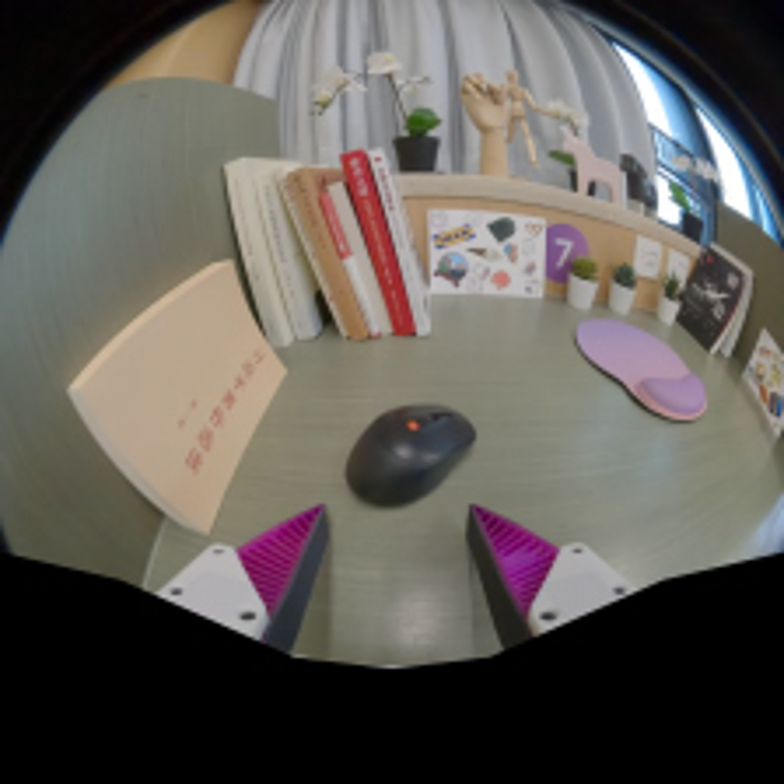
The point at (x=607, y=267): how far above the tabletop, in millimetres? 75 mm
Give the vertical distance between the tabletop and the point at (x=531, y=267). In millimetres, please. 55 mm
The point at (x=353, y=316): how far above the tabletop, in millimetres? 36 mm
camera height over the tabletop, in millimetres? 198 mm
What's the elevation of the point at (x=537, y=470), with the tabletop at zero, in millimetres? 0 mm
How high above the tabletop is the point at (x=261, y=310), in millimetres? 60 mm
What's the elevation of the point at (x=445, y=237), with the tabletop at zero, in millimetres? 101 mm
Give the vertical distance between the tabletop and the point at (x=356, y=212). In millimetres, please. 166 mm
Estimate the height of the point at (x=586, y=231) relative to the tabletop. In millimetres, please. 141 mm
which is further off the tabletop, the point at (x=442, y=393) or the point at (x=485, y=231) The point at (x=485, y=231)
